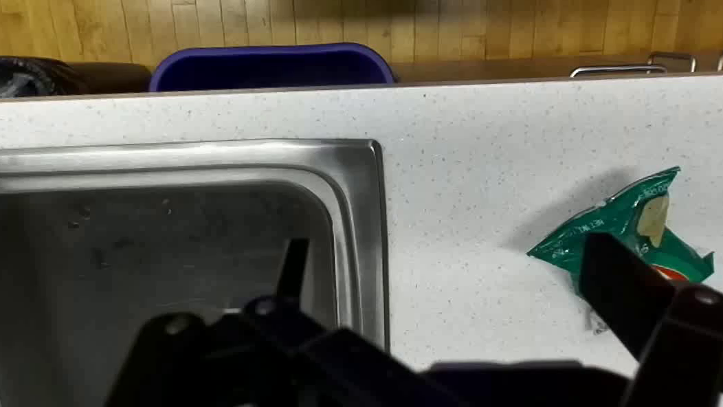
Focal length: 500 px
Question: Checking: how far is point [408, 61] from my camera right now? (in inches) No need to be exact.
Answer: It's 50in away.

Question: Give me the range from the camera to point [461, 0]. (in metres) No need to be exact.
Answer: Looks like 1.21m.

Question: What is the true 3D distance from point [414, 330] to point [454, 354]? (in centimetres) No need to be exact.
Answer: Estimated: 5cm.

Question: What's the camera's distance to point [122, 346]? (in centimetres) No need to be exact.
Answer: Looks like 65cm.

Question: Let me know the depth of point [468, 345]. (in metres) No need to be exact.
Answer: Approximately 0.50m.

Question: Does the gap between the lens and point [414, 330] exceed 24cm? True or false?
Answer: true

